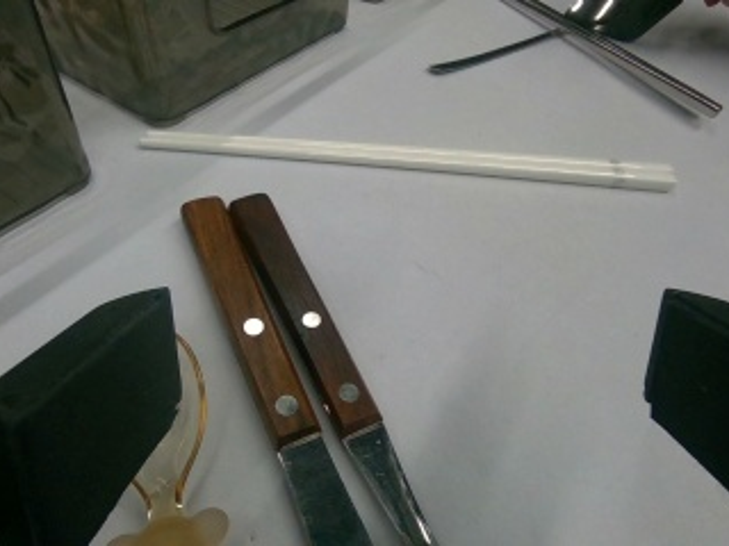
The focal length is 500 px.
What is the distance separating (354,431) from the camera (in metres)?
0.14

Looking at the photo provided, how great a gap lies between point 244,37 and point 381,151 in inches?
3.36

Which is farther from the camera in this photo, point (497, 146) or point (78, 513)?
point (497, 146)

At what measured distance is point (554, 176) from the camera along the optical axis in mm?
233

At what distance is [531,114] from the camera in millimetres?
268

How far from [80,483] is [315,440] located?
79 millimetres

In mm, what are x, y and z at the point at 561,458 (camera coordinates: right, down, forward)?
(59, 56, 147)

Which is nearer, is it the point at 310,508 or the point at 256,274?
the point at 310,508

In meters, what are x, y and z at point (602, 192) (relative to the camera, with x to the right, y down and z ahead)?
(0.113, -0.038, 0.232)

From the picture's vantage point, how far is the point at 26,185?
173 millimetres

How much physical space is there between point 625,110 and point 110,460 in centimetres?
30.8

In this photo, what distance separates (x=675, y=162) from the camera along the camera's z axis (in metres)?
0.26

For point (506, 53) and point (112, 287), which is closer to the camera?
point (112, 287)

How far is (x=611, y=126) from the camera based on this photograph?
10.63 inches

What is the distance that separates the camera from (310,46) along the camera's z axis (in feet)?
0.93

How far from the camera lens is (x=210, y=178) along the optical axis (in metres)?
0.21

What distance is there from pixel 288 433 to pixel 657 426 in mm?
117

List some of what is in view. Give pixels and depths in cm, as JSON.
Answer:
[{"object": "translucent amber utensil", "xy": [171, 503], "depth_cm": 12.3}]
